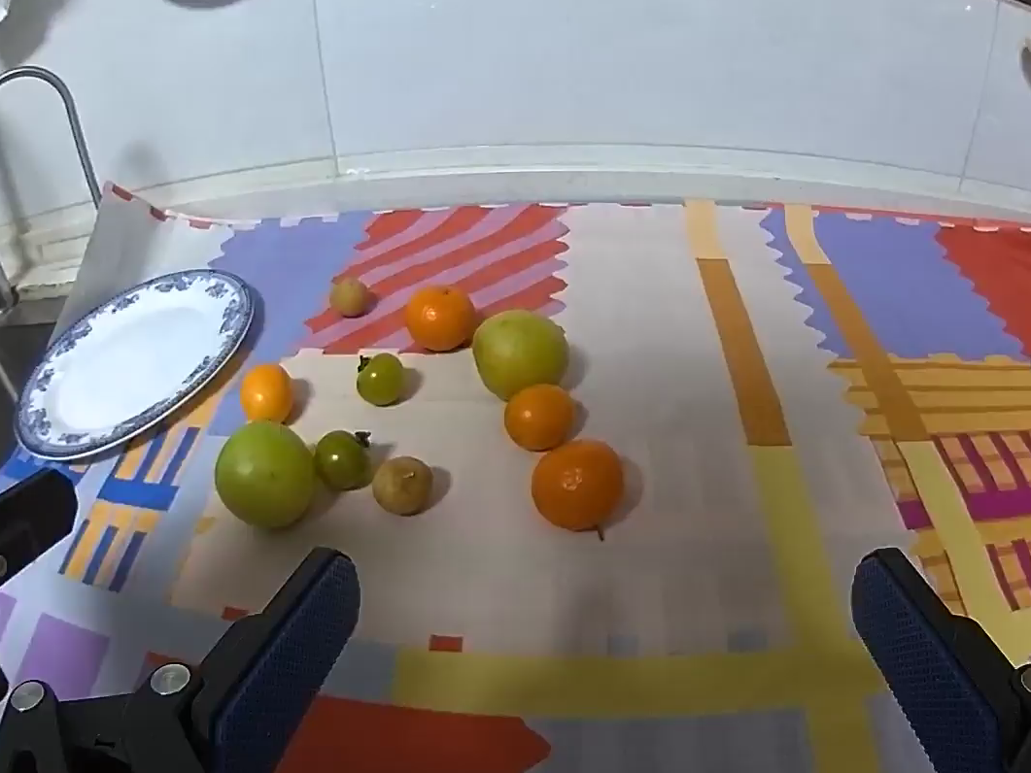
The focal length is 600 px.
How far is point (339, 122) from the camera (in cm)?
46.0
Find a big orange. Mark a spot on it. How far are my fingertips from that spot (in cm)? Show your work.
Where the fingertips would meet: at (611, 538), depth ≈ 12.9 cm
Big orange: at (438, 316), depth ≈ 34.3 cm
Ahead = object depth - fingertip depth = 34.3 - 12.9 = 21.4 cm
Right of the fingertips ≈ -10.0 cm
Down from the fingertips ≈ -7.0 cm
Total distance = sqrt(ahead^2 + right^2 + down^2) = sqrt(21.4^2 + (-10.0)^2 + (-7.0)^2) = 24.6 cm
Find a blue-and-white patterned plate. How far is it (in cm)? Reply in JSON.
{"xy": [157, 342], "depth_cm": 36.4}
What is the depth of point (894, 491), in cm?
27.9
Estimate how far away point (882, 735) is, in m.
0.18
